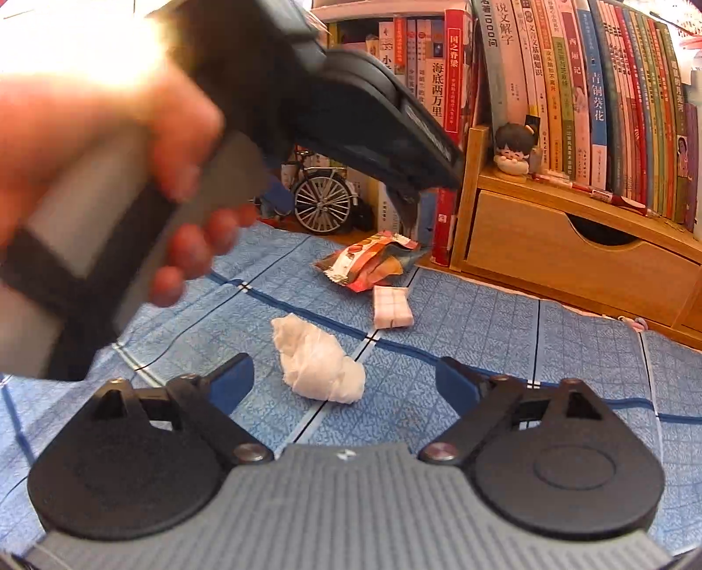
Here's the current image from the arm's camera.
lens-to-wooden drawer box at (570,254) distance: 9.1 inches
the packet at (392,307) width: 1.0 inches
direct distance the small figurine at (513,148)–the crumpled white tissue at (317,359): 8.8 inches
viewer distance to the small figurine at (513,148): 9.1 inches
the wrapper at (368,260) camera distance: 9.9 inches
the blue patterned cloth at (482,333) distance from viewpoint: 8.5 inches
